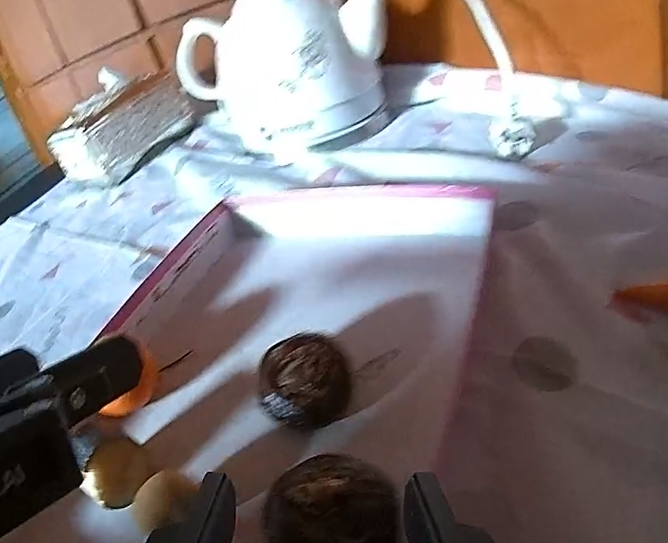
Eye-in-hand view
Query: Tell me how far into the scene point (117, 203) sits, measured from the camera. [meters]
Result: 0.507 m.
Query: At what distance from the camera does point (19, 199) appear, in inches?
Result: 28.4 in.
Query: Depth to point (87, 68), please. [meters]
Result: 0.896 m.
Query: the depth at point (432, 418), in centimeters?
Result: 18.6 cm.
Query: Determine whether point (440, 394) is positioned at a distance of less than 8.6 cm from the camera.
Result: Nope.
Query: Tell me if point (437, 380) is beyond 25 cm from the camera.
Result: Nope.
